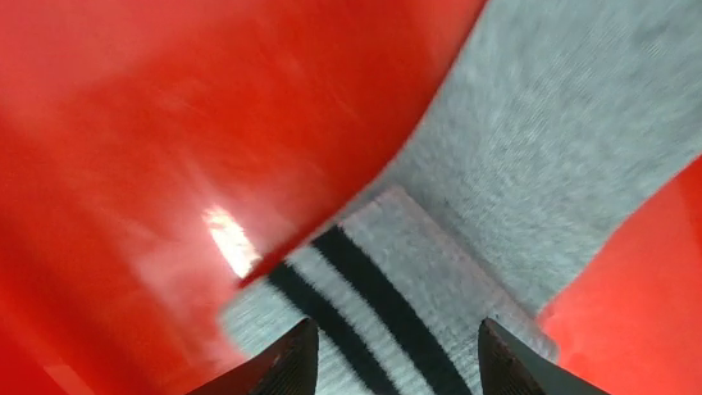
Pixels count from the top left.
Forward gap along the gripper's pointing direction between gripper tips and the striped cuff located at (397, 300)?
1.3 cm.
